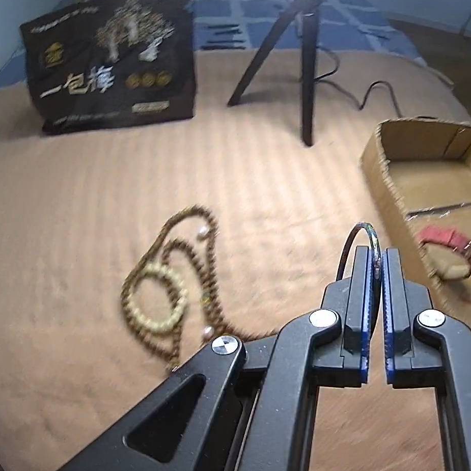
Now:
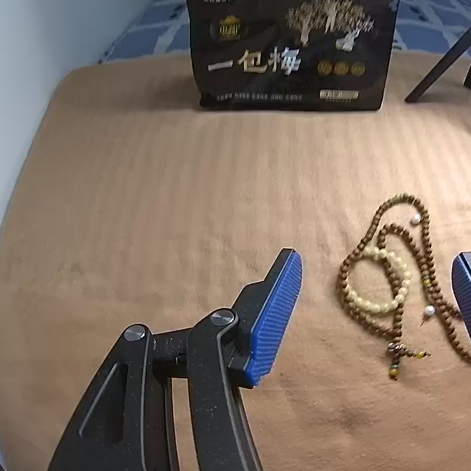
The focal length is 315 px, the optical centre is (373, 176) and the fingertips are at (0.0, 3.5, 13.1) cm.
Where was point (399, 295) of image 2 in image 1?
[174, 314]
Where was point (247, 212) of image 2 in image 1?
[62, 232]
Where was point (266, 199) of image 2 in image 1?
[77, 219]
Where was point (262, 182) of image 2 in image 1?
[77, 202]
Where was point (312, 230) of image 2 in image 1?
[108, 248]
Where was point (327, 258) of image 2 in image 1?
[117, 276]
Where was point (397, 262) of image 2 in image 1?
[175, 280]
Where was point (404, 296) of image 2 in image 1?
[179, 315]
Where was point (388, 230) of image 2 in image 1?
[172, 245]
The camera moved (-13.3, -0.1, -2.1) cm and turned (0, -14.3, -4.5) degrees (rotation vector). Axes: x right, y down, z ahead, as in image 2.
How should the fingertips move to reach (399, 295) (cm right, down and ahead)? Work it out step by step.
In image 1: (174, 314)
Lens distortion: too large to triangulate
Estimated depth ≈ 24.6 cm
Right of the camera ≈ 2.1 cm
Down from the camera ≈ 9.8 cm
Offset = (right, down, depth) - fingertips = (2.1, 9.8, 24.6) - (0.0, 3.5, 13.1) = (2.1, 6.3, 11.5) cm
If I closed now, would that point be between the fingertips? no
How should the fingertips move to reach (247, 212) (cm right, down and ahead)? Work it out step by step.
In image 1: (62, 232)
Lens distortion: too large to triangulate
Estimated depth ≈ 27.4 cm
Right of the camera ≈ -11.7 cm
Down from the camera ≈ 3.3 cm
Offset = (right, down, depth) - fingertips = (-11.7, 3.3, 27.4) - (0.0, 3.5, 13.1) = (-11.7, -0.2, 14.3) cm
If I closed now, would that point be between the fingertips? no
